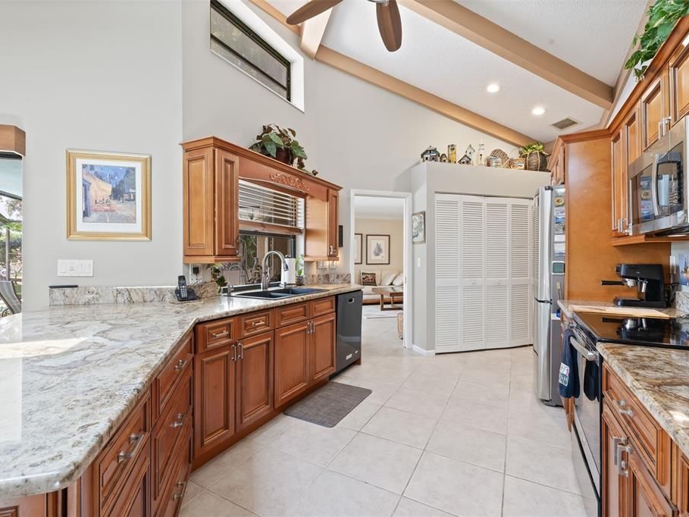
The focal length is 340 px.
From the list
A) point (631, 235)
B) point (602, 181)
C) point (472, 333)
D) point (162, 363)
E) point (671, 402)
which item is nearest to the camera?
point (671, 402)

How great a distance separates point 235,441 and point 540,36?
4219 mm

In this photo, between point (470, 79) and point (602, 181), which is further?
point (470, 79)

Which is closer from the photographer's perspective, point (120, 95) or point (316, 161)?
point (120, 95)

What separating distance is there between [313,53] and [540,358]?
402cm

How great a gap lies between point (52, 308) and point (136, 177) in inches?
40.6

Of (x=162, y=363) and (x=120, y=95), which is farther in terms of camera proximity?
(x=120, y=95)

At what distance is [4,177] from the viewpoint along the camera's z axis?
7.67 feet

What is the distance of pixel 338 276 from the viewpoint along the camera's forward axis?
4312mm

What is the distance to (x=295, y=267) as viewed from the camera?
3.68 meters

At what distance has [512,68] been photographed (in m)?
3.77

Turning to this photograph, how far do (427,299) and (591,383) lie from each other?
8.55ft

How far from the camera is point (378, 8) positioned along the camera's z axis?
2441mm

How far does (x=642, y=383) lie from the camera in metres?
1.04

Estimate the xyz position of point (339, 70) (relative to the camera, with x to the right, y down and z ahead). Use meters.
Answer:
(-0.07, -2.39, 4.40)

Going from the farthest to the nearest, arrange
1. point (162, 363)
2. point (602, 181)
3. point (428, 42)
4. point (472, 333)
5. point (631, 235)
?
point (472, 333)
point (428, 42)
point (602, 181)
point (631, 235)
point (162, 363)

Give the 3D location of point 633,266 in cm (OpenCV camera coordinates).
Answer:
(199, 6, 240)

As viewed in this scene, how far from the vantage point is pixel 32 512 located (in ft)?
1.98

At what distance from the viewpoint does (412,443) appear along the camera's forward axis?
7.42 ft

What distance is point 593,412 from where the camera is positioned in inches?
61.6

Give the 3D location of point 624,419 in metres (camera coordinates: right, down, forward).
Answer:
(0.95, 0.54, 1.18)

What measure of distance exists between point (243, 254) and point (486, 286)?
302 cm

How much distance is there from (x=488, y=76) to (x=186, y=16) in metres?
3.22
